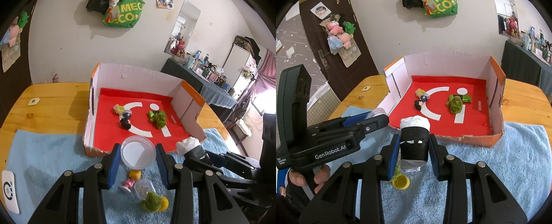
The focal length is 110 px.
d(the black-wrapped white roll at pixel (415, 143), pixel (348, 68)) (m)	1.41
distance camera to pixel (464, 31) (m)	0.80
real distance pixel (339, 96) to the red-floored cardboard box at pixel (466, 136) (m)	1.33
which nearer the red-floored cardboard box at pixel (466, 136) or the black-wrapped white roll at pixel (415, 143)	black-wrapped white roll
